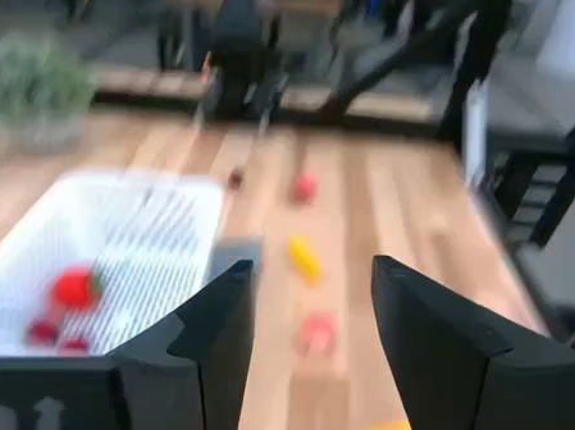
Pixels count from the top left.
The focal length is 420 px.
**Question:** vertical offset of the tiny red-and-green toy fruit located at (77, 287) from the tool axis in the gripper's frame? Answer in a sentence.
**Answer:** The up/down move of the end effector in its own frame that lines it up with the tiny red-and-green toy fruit located at (77, 287) is 12.6 cm down.

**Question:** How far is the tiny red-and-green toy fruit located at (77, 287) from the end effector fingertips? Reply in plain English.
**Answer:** Straight-line range from the fingertips to the tiny red-and-green toy fruit located at (77, 287): 29.3 cm.

